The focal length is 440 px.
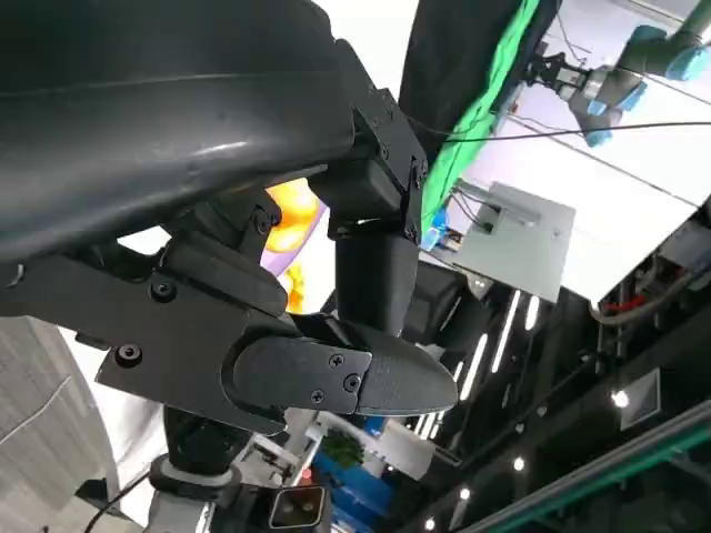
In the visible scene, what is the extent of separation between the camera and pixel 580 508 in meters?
3.193

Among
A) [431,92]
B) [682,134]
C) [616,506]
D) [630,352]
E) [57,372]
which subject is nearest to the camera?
[431,92]

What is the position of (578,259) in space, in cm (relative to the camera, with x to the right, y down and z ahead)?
(119.7, -5.0, 240.6)

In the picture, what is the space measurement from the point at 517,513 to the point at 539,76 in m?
3.456

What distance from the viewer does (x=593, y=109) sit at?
126.3 centimetres

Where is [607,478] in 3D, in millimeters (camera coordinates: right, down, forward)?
(1617, 1389, 2847)

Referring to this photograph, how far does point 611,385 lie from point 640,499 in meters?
0.852

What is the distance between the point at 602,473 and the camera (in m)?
2.864

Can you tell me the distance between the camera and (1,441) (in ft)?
4.162

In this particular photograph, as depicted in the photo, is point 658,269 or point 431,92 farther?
point 658,269

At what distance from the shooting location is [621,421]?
10.477 feet

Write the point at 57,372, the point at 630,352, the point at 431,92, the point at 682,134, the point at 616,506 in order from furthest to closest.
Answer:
the point at 630,352, the point at 616,506, the point at 682,134, the point at 57,372, the point at 431,92

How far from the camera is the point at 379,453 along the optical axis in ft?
17.576

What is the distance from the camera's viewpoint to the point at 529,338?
214.66 inches

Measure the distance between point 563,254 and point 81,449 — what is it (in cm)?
197.4

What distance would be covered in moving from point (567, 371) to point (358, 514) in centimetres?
307.9

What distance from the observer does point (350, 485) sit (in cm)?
534.1

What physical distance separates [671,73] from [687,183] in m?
1.241

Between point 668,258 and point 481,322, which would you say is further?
point 668,258

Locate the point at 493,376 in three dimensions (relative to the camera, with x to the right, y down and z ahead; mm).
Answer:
(1685, 1392, 5564)

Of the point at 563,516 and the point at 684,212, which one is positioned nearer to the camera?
the point at 684,212

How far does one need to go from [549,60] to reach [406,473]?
16.960ft

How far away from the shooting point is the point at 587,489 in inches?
118.34
